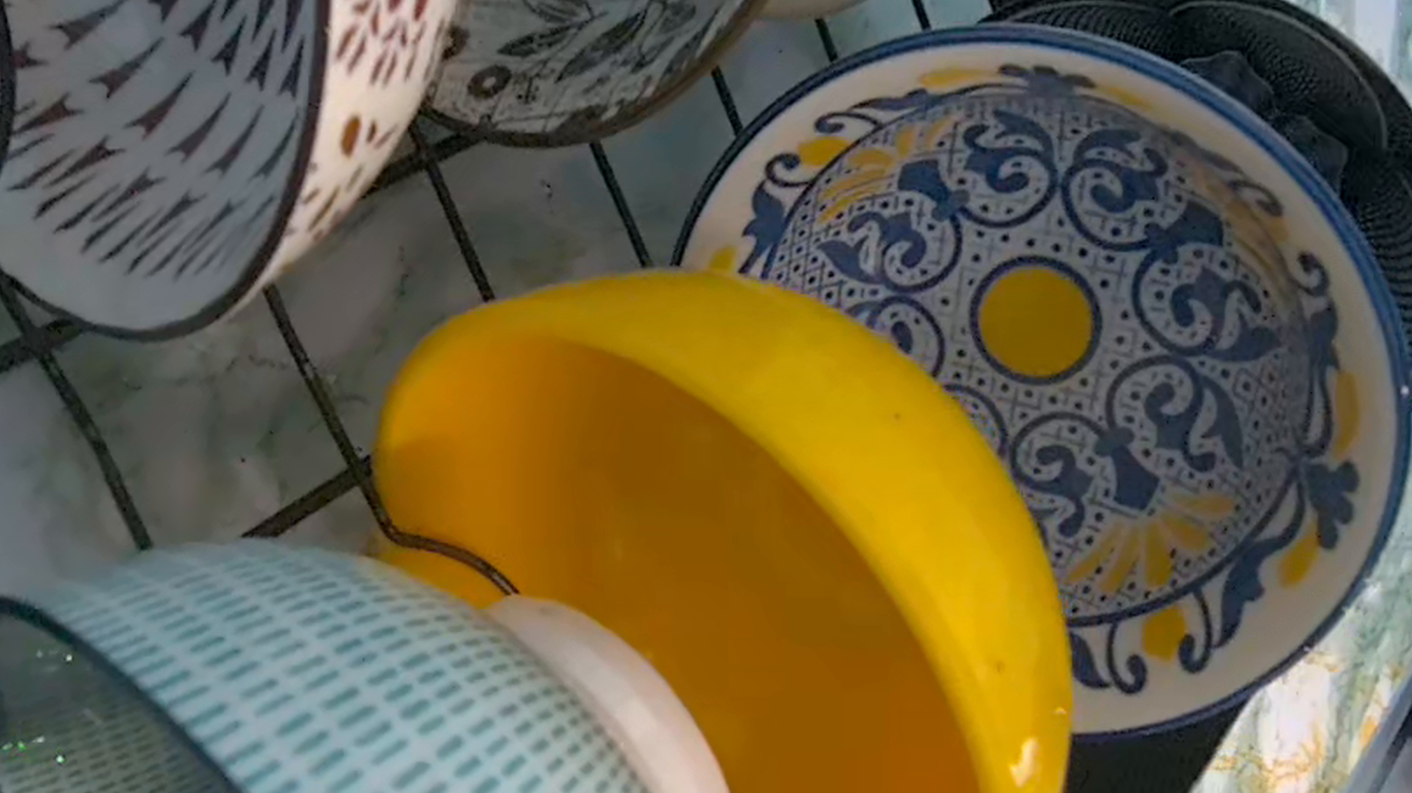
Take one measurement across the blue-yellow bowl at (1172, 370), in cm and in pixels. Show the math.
Real size ≈ 11.3 cm
Opposite edges: (858, 54), (1339, 618)
Size in the image = √((1339 − 858)² + (618 − 54)²) = 741 px
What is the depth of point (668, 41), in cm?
17.7
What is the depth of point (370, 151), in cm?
12.6
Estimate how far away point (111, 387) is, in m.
0.189
